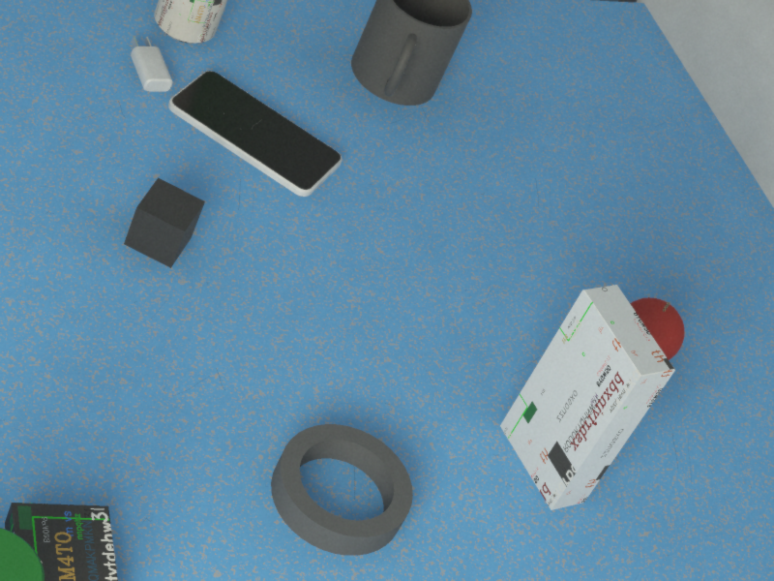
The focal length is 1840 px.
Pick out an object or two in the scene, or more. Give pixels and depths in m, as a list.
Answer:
- block [163,223]: 1.500 m
- box [585,396]: 1.432 m

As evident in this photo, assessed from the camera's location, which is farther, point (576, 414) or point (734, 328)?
point (734, 328)

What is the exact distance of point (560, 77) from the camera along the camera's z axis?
6.259 feet

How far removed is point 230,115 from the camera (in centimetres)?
167.3

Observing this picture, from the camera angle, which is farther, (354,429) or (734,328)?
(734,328)

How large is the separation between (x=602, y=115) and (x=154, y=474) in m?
0.719

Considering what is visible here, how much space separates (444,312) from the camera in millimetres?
1605

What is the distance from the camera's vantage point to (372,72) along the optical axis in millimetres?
1769

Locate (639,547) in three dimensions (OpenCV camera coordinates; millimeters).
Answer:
(204, 208, 1494)

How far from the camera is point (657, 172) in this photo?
1.853 metres

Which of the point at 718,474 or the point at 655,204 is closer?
the point at 718,474

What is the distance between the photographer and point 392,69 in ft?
5.761

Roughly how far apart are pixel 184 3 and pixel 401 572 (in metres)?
0.600

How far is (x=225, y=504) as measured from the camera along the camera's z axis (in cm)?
138.0

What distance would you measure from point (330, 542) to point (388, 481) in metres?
0.079

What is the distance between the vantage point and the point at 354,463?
144.7cm

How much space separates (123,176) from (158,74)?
13.0cm

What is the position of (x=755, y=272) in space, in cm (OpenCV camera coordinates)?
(35.8, -1.7, 179.6)
